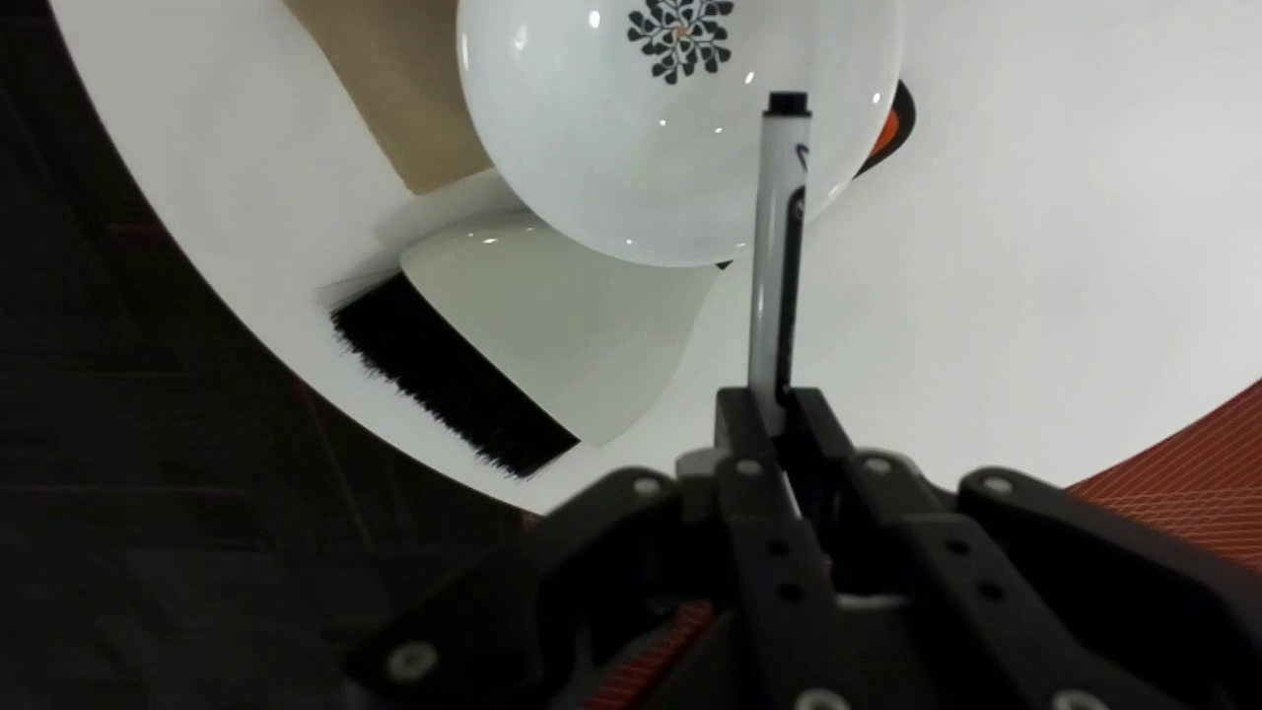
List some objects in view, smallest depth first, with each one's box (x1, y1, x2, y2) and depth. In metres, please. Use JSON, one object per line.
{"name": "brown cardboard piece", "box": [284, 0, 491, 194], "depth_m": 0.293}
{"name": "white bowl", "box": [456, 0, 902, 266], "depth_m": 0.293}

